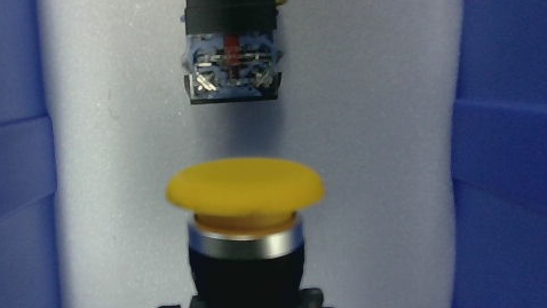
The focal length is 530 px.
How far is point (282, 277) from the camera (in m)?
0.129
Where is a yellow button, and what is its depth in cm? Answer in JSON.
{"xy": [238, 192], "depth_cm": 12.7}
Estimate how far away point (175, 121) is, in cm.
22.4
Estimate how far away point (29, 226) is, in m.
0.203
